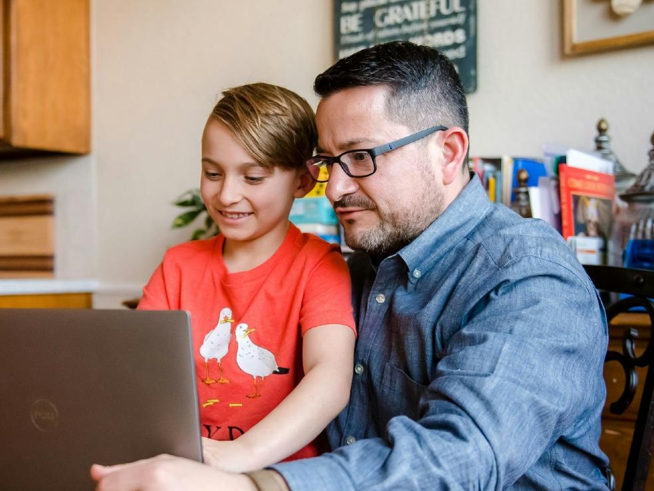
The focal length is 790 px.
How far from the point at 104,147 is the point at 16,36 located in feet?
1.54

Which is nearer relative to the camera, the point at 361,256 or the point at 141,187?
the point at 361,256

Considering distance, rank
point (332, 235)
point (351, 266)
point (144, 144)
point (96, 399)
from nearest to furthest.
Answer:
point (96, 399)
point (351, 266)
point (332, 235)
point (144, 144)

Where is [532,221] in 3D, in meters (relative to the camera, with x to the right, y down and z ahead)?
(0.29, -0.03, 1.15)

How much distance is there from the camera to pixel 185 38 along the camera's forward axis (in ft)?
8.55

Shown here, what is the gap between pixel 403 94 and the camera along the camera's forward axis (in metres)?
1.16

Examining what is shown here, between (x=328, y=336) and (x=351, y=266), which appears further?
(x=351, y=266)

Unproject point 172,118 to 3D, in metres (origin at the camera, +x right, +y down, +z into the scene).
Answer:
(-0.52, -0.42, 2.63)

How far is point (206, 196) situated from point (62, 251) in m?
1.81

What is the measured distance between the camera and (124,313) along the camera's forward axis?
731mm

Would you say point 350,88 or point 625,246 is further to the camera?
point 625,246

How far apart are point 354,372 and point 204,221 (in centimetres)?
137

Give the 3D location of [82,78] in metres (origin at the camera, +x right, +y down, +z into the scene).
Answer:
(-0.88, -0.60, 2.82)

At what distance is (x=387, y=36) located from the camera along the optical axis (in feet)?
7.17

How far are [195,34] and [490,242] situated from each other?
1.77 metres

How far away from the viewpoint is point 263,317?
47.8 inches

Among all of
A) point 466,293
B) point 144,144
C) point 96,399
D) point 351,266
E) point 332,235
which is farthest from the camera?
point 144,144

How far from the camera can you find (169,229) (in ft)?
8.59

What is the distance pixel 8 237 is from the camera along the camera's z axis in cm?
299

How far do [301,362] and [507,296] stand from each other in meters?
0.36

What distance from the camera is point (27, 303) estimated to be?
2.59m

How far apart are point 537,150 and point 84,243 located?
1650 mm

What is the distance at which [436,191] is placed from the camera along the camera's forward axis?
1.20 metres
